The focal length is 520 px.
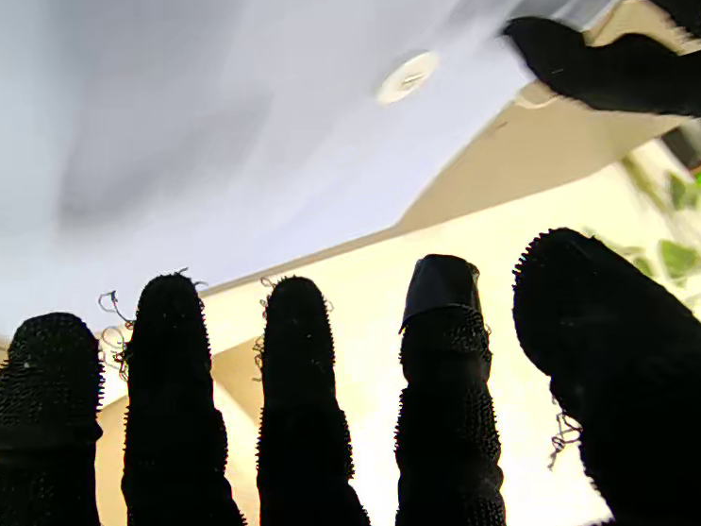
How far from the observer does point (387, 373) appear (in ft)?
1.810

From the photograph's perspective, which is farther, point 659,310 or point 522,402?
point 522,402

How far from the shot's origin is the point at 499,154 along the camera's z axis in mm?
435

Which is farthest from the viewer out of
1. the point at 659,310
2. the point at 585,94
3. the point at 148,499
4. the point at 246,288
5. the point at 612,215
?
the point at 612,215

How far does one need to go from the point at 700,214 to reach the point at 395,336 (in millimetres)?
645

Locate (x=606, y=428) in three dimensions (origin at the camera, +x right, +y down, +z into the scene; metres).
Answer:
(0.033, 0.021, 0.069)

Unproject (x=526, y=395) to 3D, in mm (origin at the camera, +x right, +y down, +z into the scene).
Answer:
(201, 152, 612)

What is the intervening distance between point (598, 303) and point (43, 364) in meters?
0.096

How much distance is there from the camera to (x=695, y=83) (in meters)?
0.162

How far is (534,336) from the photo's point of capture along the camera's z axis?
0.281 feet

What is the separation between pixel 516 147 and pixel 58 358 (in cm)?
41.2

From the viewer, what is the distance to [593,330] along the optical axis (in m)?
0.074

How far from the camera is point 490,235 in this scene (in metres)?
0.737

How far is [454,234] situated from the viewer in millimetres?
704

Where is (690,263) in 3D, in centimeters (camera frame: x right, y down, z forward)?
(52.9, 0.0, 85.3)

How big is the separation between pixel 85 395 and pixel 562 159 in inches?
22.36

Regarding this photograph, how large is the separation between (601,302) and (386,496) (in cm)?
46.8

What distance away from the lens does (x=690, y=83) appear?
6.39 inches

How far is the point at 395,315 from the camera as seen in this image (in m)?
0.595

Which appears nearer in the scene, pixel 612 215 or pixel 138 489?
pixel 138 489

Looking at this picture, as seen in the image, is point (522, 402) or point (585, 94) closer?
point (585, 94)

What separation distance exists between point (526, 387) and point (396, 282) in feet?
0.630

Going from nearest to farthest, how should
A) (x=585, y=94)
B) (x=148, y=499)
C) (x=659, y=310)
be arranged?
1. (x=659, y=310)
2. (x=148, y=499)
3. (x=585, y=94)
